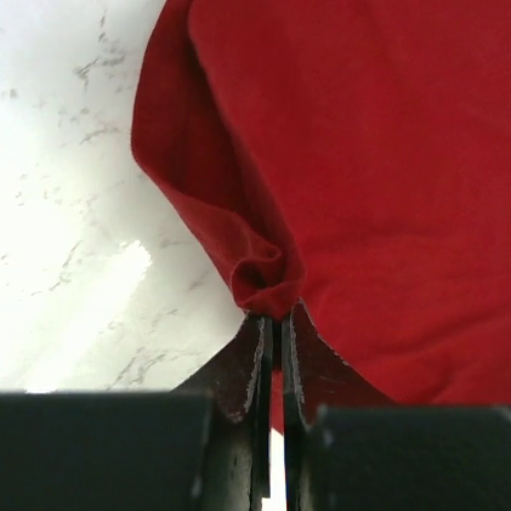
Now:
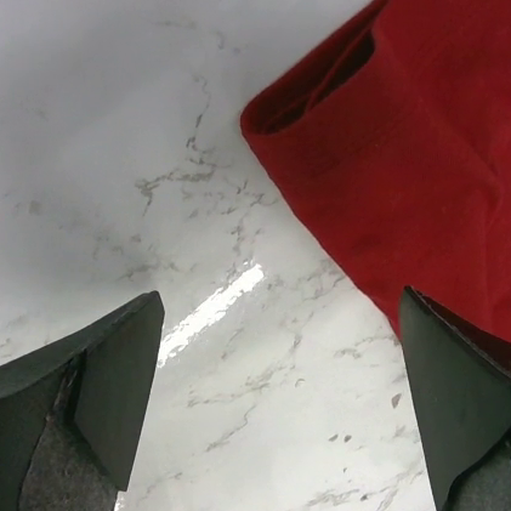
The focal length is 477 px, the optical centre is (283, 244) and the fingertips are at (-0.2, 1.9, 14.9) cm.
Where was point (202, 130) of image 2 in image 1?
[109, 27]
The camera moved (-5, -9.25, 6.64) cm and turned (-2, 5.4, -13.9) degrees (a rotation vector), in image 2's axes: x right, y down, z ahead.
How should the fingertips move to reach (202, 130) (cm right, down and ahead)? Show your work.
Same point in image 1: (109, 27)
Lens distortion: small
Without the rotation = (109, 27) rotated by (2, -5.4, 13.9) degrees = (116, -45)
Parallax in y = -45 − 130 = -175 px
Pixels from centre = -45 − 244 = -289 px
Depth = (focal length × move down − pixels from centre × move ahead) / parallax = (477 × (-9.25) − (-289) × 6.64) / (-175) = (-4412.25 − (-1918.96)) / (-175) = -2493.29 / (-175) = 14.2 cm
Right of the camera = (x − centre x) × depth / focal length = (202 − 283) × 14.2 / 477 = -2.4 cm
Down from the camera = (y − centre y) × depth / focal length = (130 − 244) × 14.2 / 477 = -3.4 cm
Offset = (right, down, depth) − fingertips = (-2.4, -3.4, 14.2) − (-0.2, 1.9, 14.9) = (-2.2, -5.3, -0.7) cm
Would closing now pinch that exact spot? no
